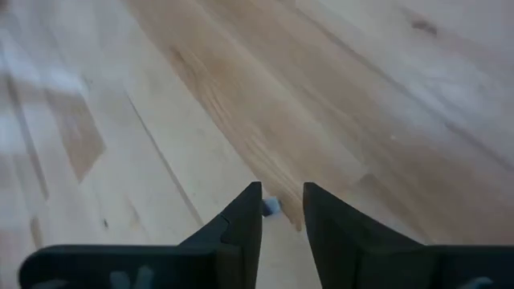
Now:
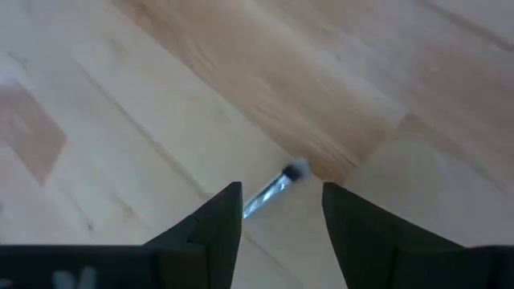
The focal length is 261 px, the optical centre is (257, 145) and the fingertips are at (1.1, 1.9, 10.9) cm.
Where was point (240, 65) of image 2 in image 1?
[243, 112]
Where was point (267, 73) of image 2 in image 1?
[263, 122]
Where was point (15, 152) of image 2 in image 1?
[66, 150]
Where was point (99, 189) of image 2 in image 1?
[119, 195]
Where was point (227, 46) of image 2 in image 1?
[235, 95]
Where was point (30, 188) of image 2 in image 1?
[70, 184]
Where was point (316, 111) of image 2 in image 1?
[294, 159]
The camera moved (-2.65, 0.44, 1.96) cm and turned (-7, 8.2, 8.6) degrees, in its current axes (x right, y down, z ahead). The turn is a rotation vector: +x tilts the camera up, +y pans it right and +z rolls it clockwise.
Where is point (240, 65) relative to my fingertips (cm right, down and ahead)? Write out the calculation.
Same point in image 1: (243, 112)
Lens distortion: small
Corrected for the turn = (243, 112) rotated by (7, -8.2, -8.6) degrees = (197, 83)
Parallax in x = 197 − 240 = -43 px
Pixels from centre = 197 − 257 = -60 px
Depth = (focal length × move right − pixels from centre × move ahead) ÷ parallax = (261 × (-2.65) − (-60) × 1.96) ÷ (-43) = (-691.65 − (-117.6)) ÷ (-43) = -574.05 ÷ (-43) = 13.3 cm
Right of the camera = (x − centre x) × depth ÷ focal length = (240 − 257) × 13.3 ÷ 261 = -0.9 cm
Down from the camera = (y − centre y) × depth ÷ focal length = (65 − 145) × 13.3 ÷ 261 = -4.1 cm
Offset = (right, down, depth) − fingertips = (-0.9, -4.1, 13.3) − (1.1, 1.9, 10.9) = (-2.0, -6.0, 2.4) cm
If I closed now, would that point be between the fingertips? no
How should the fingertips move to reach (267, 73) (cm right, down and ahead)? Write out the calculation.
Same point in image 1: (263, 122)
Lens distortion: small
Corrected for the turn = (263, 122) rotated by (7, -8.2, -8.6) degrees = (219, 91)
Parallax in x = 219 − 267 = -48 px
Pixels from centre = 219 − 257 = -38 px
Depth = (focal length × move right − pixels from centre × move ahead) ÷ parallax = (261 × (-2.65) − (-38) × 1.96) ÷ (-48) = (-691.65 − (-74.48)) ÷ (-48) = -617.17 ÷ (-48) = 12.9 cm
Right of the camera = (x − centre x) × depth ÷ focal length = (267 − 257) × 12.9 ÷ 261 = 0.5 cm
Down from the camera = (y − centre y) × depth ÷ focal length = (73 − 145) × 12.9 ÷ 261 = -3.6 cm
Offset = (right, down, depth) − fingertips = (0.5, -3.6, 12.9) − (1.1, 1.9, 10.9) = (-0.6, -5.5, 2.0) cm
If I closed now, would that point be between the fingertips? no
